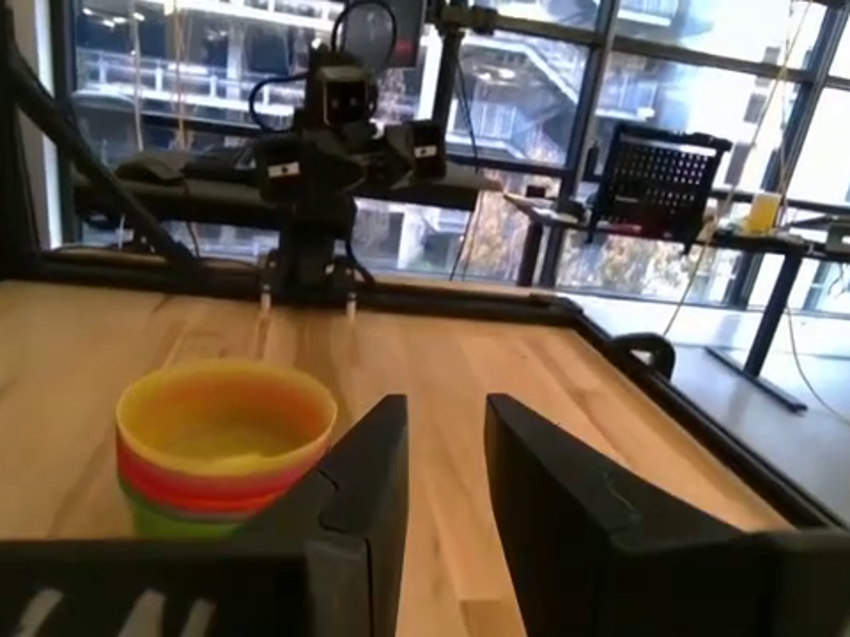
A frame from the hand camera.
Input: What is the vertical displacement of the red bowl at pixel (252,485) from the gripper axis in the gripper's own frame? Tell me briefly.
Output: Target offset 11.5 cm down.
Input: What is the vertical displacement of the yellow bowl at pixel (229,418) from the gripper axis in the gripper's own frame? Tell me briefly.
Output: Target offset 12.6 cm down.
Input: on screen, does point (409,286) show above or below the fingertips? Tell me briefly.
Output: In the image, point (409,286) is above the fingertips.
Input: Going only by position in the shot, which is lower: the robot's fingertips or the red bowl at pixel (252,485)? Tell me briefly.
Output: The red bowl at pixel (252,485) is lower in the shot.
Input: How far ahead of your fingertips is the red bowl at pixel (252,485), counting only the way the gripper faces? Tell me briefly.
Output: 13.1 cm in the pointing direction.
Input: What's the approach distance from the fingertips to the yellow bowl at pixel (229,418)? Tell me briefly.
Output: 21.3 cm.
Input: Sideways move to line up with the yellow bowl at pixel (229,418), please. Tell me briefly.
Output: Looks like 11.6 cm left.
